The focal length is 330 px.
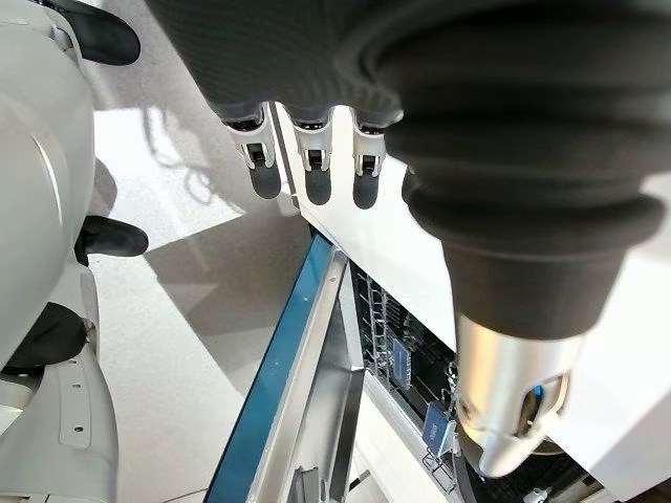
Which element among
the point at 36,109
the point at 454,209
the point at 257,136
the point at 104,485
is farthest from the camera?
the point at 104,485

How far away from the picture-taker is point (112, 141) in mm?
569

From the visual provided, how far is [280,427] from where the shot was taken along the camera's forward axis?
40.1 centimetres

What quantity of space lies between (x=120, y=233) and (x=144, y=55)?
30.6cm

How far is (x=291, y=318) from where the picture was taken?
526 millimetres

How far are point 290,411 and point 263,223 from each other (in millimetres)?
459

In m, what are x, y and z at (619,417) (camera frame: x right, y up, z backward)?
(0.192, -0.103, -0.226)

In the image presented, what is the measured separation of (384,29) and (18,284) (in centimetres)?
19.4

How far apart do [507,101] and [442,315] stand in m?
0.361

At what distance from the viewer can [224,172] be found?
0.671 m

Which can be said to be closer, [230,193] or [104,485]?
[104,485]

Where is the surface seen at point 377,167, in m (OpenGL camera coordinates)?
(0.018, 0.051, -0.163)

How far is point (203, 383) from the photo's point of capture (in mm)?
939

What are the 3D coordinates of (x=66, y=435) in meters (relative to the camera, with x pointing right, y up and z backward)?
(-0.235, -0.142, -0.280)

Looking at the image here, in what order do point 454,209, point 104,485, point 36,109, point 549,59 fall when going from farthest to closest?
point 104,485
point 36,109
point 454,209
point 549,59

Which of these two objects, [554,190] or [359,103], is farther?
[359,103]

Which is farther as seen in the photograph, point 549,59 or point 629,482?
point 629,482

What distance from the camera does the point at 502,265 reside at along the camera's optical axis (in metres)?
0.060

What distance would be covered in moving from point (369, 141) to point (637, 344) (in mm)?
199

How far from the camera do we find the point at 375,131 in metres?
0.132

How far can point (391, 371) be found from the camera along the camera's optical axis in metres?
0.747

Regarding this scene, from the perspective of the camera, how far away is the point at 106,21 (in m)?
0.474

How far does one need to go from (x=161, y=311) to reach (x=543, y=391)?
2.737 ft
